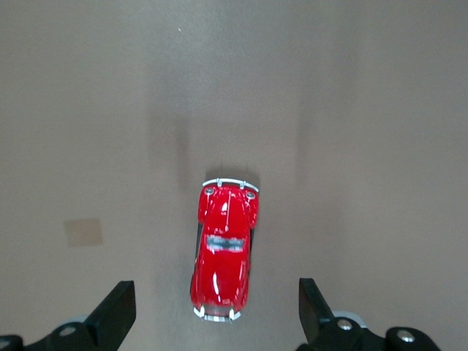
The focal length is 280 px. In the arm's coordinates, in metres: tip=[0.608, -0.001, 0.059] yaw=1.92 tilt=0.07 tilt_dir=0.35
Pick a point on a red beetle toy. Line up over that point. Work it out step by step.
Red beetle toy: at (223, 249)
Going straight down, the gripper lands at: (221, 258)
Gap right in the image: about 0.001 m
Gap up in the image: about 0.006 m
Image right, in the arm's axes = (cos(yaw), sin(yaw)) = (cos(1.92), sin(1.92)) = (-0.342, 0.940)
Image up, in the arm's axes = (-sin(yaw), cos(yaw)) = (-0.940, -0.342)
Move = gap right * image right + gap up * image up = 0.001 * (-0.342, 0.940) + 0.006 * (-0.940, -0.342) = (-0.006, -0.001) m
Goal = tip + move = (0.608, -0.001) + (-0.006, -0.001) = (0.602, -0.002) m
Distance to move = sqrt((-0.006)^2 + (-0.001)^2) = 0.006 m
Already lined up (within 0.02 m)? 0.006 < 0.02, so yes
